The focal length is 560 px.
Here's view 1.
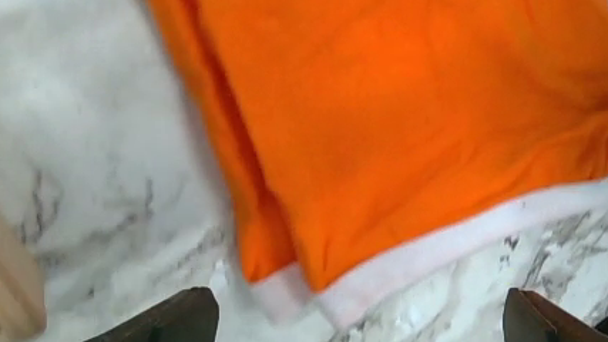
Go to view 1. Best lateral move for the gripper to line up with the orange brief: right.
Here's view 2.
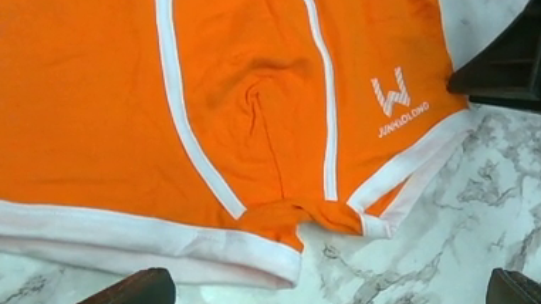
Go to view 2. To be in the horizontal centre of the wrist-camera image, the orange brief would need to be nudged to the right.
